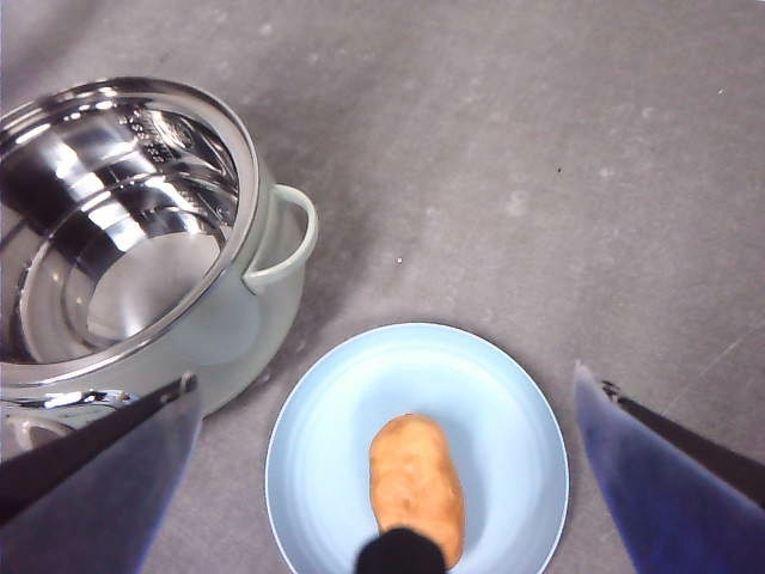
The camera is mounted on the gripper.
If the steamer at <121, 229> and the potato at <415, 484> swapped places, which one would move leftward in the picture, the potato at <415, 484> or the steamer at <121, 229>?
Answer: the potato
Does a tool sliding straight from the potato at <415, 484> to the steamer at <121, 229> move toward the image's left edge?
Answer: yes
